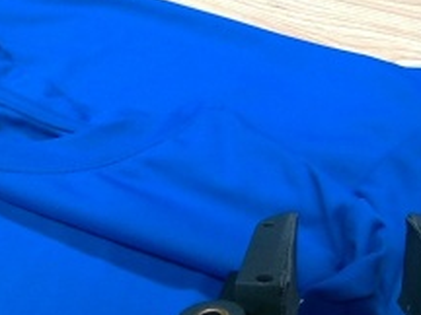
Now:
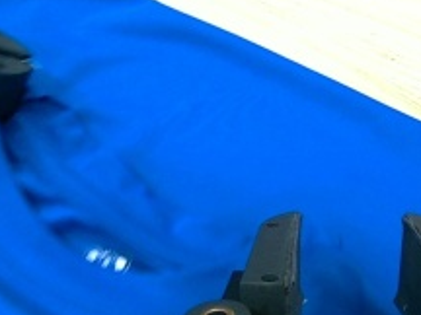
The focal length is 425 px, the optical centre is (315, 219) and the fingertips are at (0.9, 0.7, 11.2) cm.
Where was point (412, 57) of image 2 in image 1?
[299, 5]
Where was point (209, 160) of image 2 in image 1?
[122, 78]
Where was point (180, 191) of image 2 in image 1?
[97, 99]
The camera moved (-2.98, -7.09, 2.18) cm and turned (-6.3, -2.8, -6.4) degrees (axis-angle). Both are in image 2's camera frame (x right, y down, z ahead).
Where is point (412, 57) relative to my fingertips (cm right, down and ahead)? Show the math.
Match in image 1: (299, 5)
Lens distortion: small
Corrected for the turn = (299, 5) rotated by (6.3, 2.8, 6.4) degrees = (348, -57)
Parallax in y = -57 − 57 = -114 px
Pixels from centre = -57 − 219 = -276 px
Depth = (focal length × move down − pixels from centre × move ahead) / parallax = (425 × (-7.09) − (-276) × 2.18) / (-114) = (-3013.25 − (-601.68)) / (-114) = -2411.57 / (-114) = 21.2 cm
Right of the camera = (x − centre x) × depth / focal length = (412 − 315) × 21.2 / 425 = 4.8 cm
Down from the camera = (y − centre y) × depth / focal length = (57 − 219) × 21.2 / 425 = -8.1 cm
Offset = (right, down, depth) − fingertips = (4.8, -8.1, 21.2) − (0.9, 0.7, 11.2) = (3.9, -8.8, 10.0) cm
Between the fingers? no
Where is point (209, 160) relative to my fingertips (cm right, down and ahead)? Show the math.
Match in image 1: (122, 78)
Lens distortion: small
Corrected for the turn = (122, 78) rotated by (6.3, 2.8, 6.4) degrees = (158, 7)
Parallax in y = 7 − 160 = -153 px
Pixels from centre = 7 − 219 = -212 px
Depth = (focal length × move down − pixels from centre × move ahead) / parallax = (425 × (-7.09) − (-212) × 2.18) / (-153) = (-3013.25 − (-462.16)) / (-153) = -2551.09 / (-153) = 16.7 cm
Right of the camera = (x − centre x) × depth / focal length = (209 − 315) × 16.7 / 425 = -4.2 cm
Down from the camera = (y − centre y) × depth / focal length = (160 − 219) × 16.7 / 425 = -2.3 cm
Offset = (right, down, depth) − fingertips = (-4.2, -2.3, 16.7) − (0.9, 0.7, 11.2) = (-5.1, -3.0, 5.5) cm
Between the fingers? no
